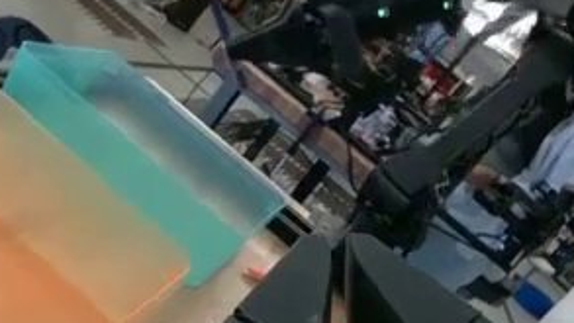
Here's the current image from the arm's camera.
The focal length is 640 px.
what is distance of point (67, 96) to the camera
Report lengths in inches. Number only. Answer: 20.6
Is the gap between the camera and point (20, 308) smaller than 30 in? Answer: Yes
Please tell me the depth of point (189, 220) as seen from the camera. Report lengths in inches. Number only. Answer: 20.3
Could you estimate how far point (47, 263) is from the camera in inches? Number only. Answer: 16.7
